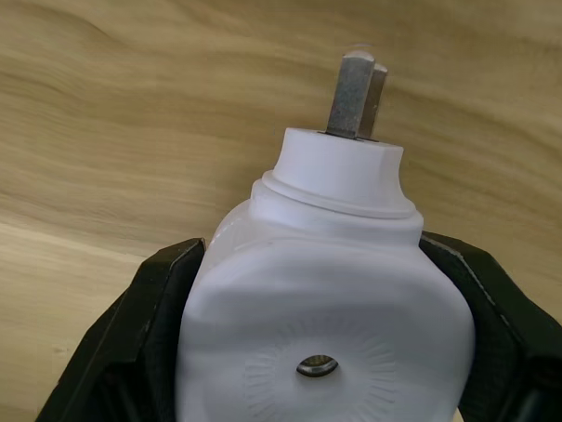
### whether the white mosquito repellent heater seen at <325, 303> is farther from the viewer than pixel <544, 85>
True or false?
false

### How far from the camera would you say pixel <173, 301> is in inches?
2.8

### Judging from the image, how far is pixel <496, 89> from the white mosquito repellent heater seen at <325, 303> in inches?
3.5

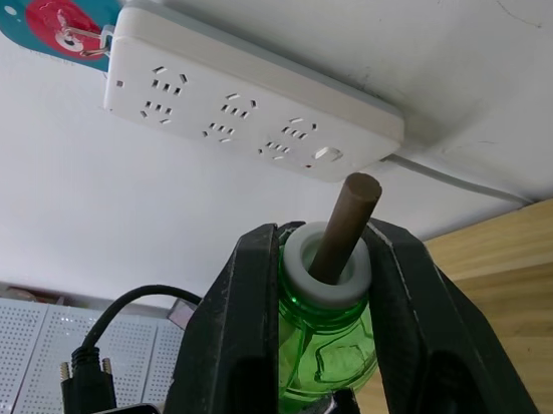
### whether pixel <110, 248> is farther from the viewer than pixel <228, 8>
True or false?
true

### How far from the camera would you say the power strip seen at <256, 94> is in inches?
8.3

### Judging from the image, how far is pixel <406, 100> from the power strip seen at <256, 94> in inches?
3.9

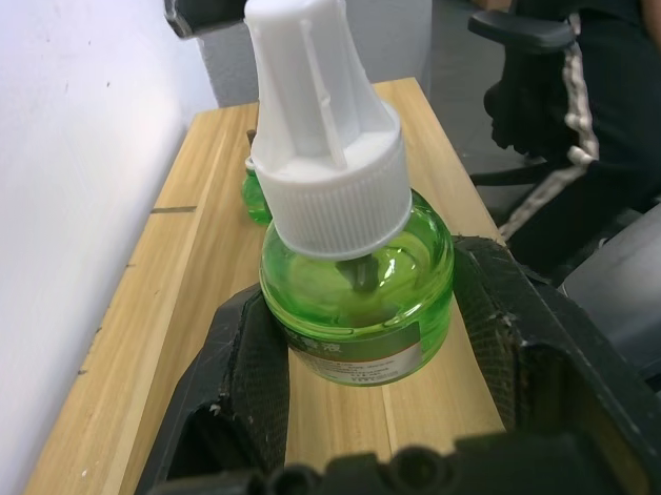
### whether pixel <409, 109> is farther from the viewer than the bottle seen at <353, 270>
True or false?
true

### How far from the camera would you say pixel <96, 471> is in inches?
9.3

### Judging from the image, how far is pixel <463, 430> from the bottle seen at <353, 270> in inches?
7.2

